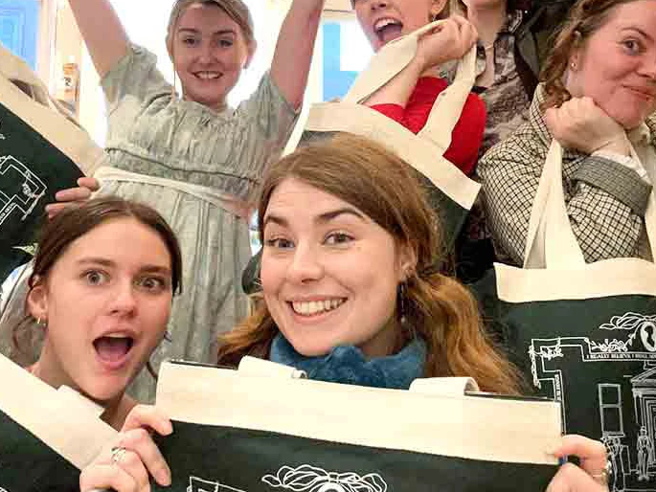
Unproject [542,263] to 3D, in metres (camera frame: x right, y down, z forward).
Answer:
(0.33, 0.03, 1.45)

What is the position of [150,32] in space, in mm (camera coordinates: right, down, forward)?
(-847, -1023, 4386)

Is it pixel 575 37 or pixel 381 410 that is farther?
pixel 575 37

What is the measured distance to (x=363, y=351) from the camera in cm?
130

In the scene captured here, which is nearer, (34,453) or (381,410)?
(381,410)

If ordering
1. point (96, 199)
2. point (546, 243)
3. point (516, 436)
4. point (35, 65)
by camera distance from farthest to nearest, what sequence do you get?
point (35, 65), point (96, 199), point (546, 243), point (516, 436)

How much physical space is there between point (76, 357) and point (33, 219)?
28cm

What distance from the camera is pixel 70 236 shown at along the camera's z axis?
5.24ft

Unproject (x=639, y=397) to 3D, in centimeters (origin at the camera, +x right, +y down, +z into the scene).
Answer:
(44, 22, 134)

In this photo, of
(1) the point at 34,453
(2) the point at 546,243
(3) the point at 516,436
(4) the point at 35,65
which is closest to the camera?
(3) the point at 516,436

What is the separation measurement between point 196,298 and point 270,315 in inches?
21.8

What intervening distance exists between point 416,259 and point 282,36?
84 cm

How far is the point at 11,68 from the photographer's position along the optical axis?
1.71 meters

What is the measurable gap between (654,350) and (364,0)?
1039 mm

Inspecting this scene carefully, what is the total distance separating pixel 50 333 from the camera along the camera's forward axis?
5.15 feet

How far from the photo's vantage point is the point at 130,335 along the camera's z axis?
1548 millimetres

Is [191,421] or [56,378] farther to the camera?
[56,378]

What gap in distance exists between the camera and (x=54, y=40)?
441 cm

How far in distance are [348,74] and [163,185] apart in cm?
289

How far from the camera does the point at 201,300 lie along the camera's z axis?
75.1 inches

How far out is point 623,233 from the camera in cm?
144

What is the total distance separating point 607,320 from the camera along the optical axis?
1345 millimetres

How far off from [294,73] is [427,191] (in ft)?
2.03
